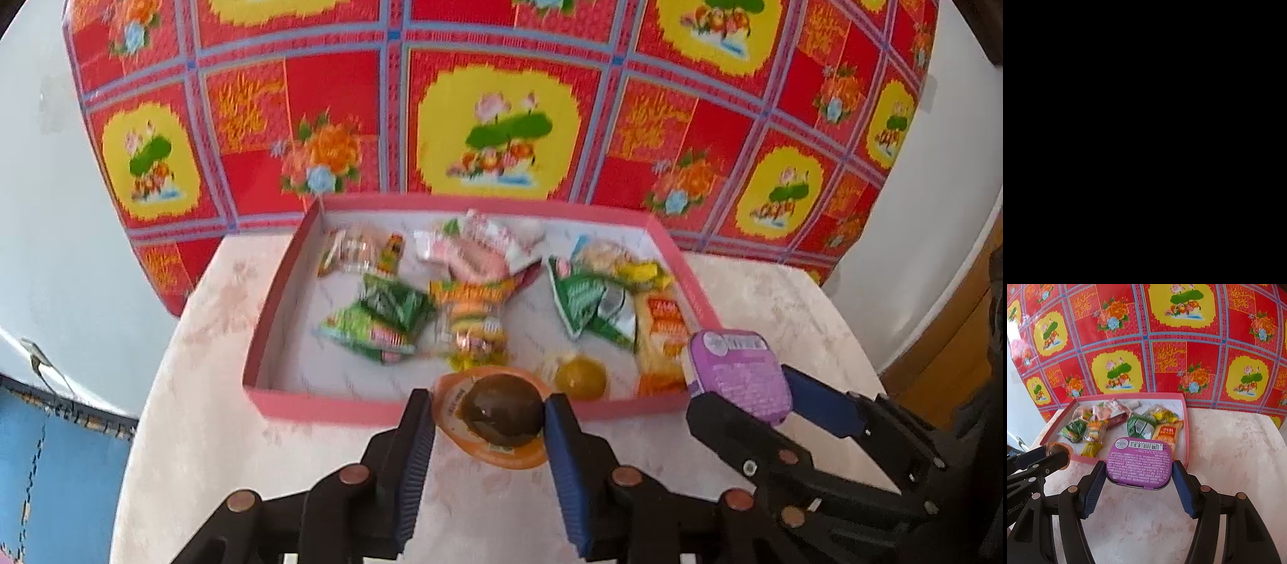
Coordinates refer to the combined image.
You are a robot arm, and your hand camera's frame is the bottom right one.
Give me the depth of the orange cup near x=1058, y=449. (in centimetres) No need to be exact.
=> 13
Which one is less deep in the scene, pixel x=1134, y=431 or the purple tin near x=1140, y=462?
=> purple tin near x=1140, y=462
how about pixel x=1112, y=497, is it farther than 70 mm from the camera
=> Yes
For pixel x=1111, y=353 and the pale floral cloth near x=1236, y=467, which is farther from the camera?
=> pixel x=1111, y=353
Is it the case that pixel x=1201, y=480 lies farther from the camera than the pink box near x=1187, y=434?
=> No
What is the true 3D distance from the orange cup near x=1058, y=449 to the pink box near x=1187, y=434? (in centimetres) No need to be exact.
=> 18
